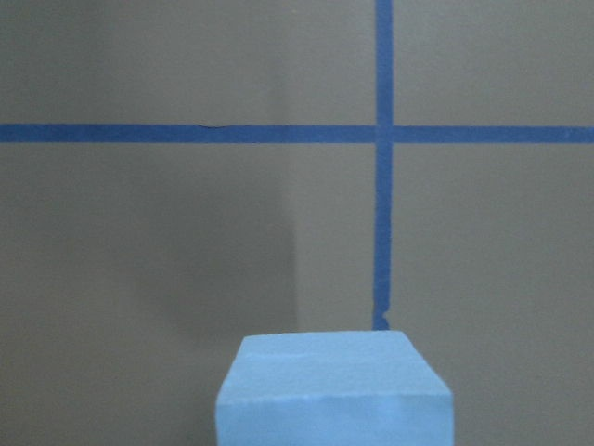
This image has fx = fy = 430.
If I drew a straight line from point x=522, y=88 to point x=474, y=255, how long would it be? In m, please. Digits only. 0.100
Where along the depth axis is point x=530, y=264, counting from the camera? In m, please. Digits only. 0.251
In three-dimensional space, how far apart are point x=530, y=264 and point x=4, y=422? In m, please. Digits only. 0.309
